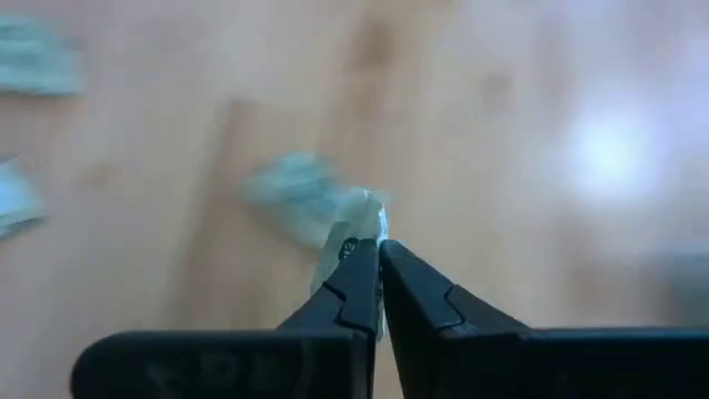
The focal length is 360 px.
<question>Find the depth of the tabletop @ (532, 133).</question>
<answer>Roughly 18.6 cm.</answer>
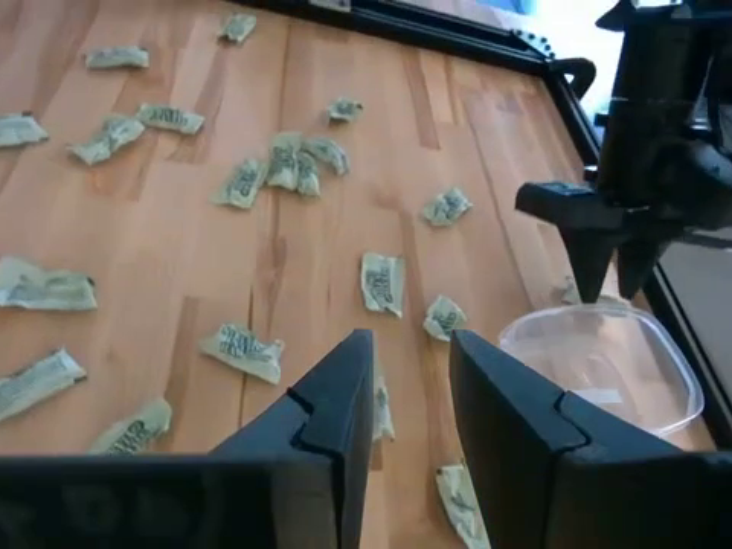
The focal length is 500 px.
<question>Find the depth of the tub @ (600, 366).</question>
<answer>Roughly 39.4 cm.</answer>
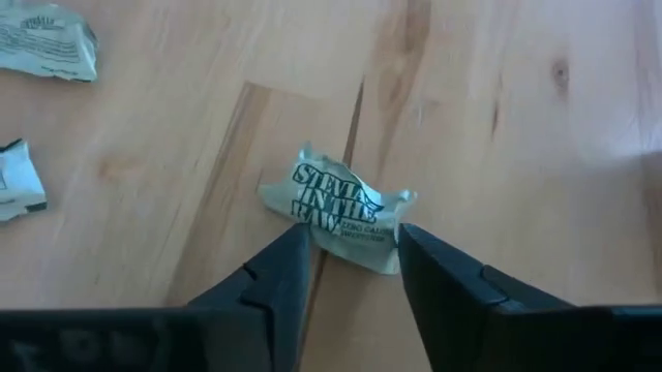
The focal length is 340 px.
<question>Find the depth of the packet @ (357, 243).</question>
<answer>Roughly 10.6 cm.</answer>
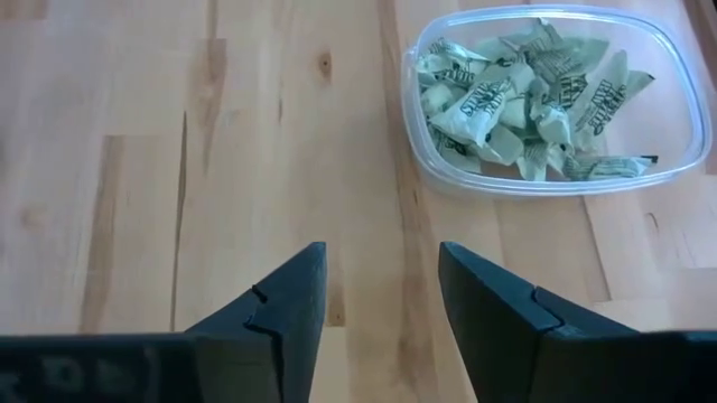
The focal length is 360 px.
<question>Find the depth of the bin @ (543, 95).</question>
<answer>Roughly 18.6 cm.</answer>
